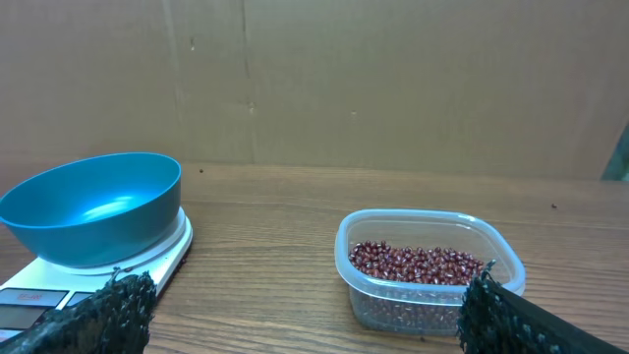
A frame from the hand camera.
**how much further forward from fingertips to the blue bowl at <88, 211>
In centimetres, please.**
about 26.2 centimeters

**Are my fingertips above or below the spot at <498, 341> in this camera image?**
above

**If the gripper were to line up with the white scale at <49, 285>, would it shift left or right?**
left

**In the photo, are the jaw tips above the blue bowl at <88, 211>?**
no

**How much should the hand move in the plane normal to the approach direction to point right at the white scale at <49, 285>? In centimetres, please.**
left by 26.1 centimeters, then down by 15.9 centimeters

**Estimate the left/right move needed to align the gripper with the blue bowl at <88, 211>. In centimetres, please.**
left by 27.6 centimeters

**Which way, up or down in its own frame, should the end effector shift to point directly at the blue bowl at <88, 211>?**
down

